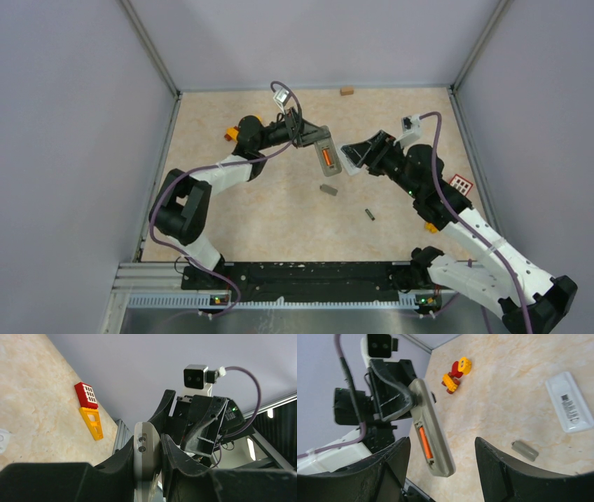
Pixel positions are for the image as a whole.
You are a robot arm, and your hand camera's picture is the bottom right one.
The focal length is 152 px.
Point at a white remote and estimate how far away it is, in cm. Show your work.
Position in the image: (569, 406)
Opposite edges: (555, 375), (581, 431)
Apparent span = √((581 − 555)² + (431 − 375)²) = 62 px
Physical span ≈ 13.0 cm
Depth = focal length × physical span ÷ apparent span = 152 × 13.0 ÷ 62 = 31.9 cm
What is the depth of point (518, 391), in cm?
40.9
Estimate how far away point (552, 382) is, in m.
0.336
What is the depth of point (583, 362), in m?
0.317
